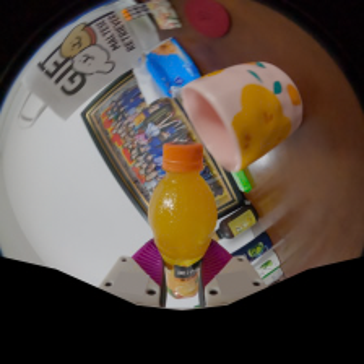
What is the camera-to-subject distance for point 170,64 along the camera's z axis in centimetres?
21.0

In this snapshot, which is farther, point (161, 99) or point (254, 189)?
point (161, 99)

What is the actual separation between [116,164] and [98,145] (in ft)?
0.33

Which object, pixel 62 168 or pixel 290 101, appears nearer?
pixel 290 101

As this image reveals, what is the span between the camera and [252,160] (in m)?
0.10

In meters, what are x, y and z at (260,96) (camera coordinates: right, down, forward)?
(0.055, -0.060, 0.076)

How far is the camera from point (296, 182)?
0.16 metres

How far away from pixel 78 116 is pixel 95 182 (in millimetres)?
325

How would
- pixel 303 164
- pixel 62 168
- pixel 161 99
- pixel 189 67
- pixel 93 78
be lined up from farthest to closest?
pixel 62 168 → pixel 161 99 → pixel 93 78 → pixel 189 67 → pixel 303 164

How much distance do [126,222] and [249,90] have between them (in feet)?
2.10

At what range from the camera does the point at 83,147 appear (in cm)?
49.5

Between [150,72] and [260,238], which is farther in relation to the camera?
[260,238]

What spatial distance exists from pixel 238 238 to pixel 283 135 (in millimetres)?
671

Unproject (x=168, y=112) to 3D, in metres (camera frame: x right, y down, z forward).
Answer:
(-0.045, -0.211, 0.402)

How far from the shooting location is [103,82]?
26.3 cm

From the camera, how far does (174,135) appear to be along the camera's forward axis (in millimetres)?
422

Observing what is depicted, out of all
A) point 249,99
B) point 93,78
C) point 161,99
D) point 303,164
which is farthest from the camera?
point 161,99

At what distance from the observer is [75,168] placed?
0.52 meters

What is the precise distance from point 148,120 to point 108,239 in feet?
1.96

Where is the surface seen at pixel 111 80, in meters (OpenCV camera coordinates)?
(-0.197, -0.277, 0.275)

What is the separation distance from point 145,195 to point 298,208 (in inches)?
18.18

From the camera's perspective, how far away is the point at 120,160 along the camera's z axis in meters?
0.46

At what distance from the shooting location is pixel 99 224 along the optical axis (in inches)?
23.22
